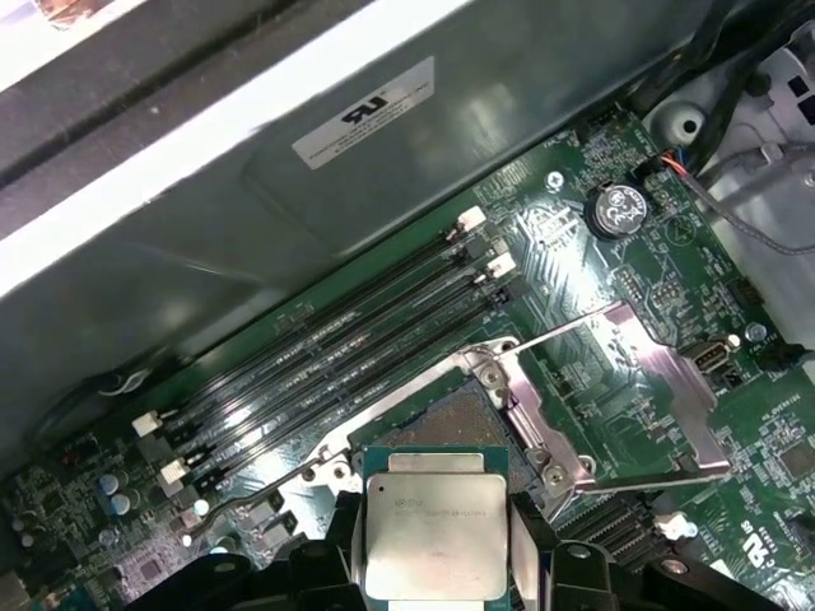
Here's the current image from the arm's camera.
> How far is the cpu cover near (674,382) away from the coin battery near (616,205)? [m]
0.080 m
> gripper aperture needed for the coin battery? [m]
About 0.024 m, judging by the image.
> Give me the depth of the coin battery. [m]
It's roughly 0.197 m from the lens.
